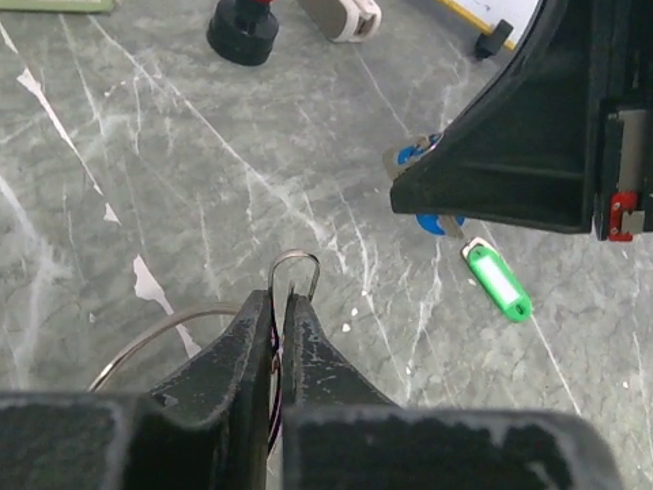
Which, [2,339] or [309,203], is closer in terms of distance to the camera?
[2,339]

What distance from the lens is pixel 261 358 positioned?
0.097m

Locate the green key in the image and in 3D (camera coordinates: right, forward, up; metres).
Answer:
(497, 286), at (0.096, 0.306, -0.023)

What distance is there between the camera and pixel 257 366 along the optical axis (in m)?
0.093

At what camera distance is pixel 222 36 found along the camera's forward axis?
1.031ft

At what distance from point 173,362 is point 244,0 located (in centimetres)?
21.1

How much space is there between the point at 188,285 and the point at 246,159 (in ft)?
0.281

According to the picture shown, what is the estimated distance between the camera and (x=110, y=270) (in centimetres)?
21.3

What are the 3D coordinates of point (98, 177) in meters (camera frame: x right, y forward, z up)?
(-0.103, 0.236, 0.030)

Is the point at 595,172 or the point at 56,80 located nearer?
the point at 595,172

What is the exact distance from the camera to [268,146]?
0.969 feet

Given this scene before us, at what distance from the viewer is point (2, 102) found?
0.772 ft

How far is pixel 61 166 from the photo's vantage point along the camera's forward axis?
0.756ft

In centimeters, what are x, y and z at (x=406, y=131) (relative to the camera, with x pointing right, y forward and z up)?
(5.3, 36.1, 7.6)

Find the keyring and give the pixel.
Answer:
(163, 324)

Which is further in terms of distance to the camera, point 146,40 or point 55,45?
point 146,40

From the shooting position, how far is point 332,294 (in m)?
0.256

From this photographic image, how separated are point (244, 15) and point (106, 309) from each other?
7.65 inches

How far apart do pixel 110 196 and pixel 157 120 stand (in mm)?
57
